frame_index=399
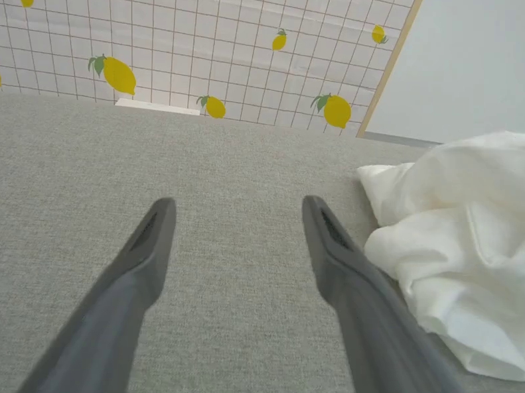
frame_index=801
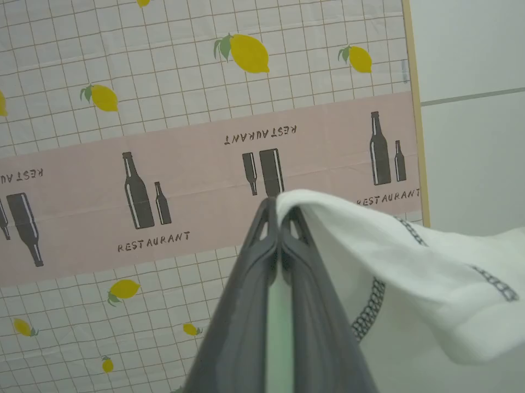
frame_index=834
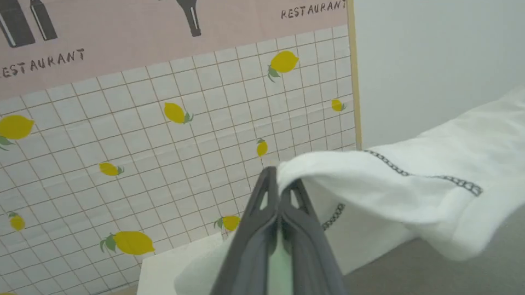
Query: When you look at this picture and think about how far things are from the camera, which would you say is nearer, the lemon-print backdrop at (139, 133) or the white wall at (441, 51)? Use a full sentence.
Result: Comparing how far the lemon-print backdrop at (139, 133) and the white wall at (441, 51) are from the camera, the nearer is the lemon-print backdrop.
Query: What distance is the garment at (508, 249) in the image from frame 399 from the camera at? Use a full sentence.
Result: Looking through the camera, the garment at (508, 249) in the image from frame 399 is about 16.9 centimetres away.
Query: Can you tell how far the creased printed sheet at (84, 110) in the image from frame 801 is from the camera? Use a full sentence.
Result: The depth of the creased printed sheet at (84, 110) in the image from frame 801 is 56.6 centimetres.
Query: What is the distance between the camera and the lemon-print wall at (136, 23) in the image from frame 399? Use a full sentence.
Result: The picture puts the lemon-print wall at (136, 23) in the image from frame 399 at a depth of 70.5 centimetres.
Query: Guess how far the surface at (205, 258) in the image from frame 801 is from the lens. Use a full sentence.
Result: Relative to the camera, the surface at (205, 258) in the image from frame 801 sits at a depth of 64.3 centimetres.
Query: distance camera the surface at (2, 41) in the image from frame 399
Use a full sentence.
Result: Relative to the camera, the surface at (2, 41) in the image from frame 399 sits at a depth of 68.8 centimetres.
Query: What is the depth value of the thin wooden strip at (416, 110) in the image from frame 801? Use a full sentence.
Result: The distance from the camera to the thin wooden strip at (416, 110) in the image from frame 801 is 62.0 centimetres.
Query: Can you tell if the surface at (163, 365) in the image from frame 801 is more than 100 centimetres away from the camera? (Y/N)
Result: N
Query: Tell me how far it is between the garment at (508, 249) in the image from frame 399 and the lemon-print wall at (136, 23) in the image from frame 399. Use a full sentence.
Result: In the real scene, the garment at (508, 249) in the image from frame 399 and the lemon-print wall at (136, 23) in the image from frame 399 are separated by 80.2 centimetres, point to point.
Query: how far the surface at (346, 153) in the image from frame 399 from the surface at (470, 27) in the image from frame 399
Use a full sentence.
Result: As the crow flies, the surface at (346, 153) in the image from frame 399 to the surface at (470, 27) in the image from frame 399 is 91.5 centimetres.
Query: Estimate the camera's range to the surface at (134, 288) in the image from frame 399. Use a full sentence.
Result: The camera's distance to the surface at (134, 288) in the image from frame 399 comes out to 7.5 centimetres.
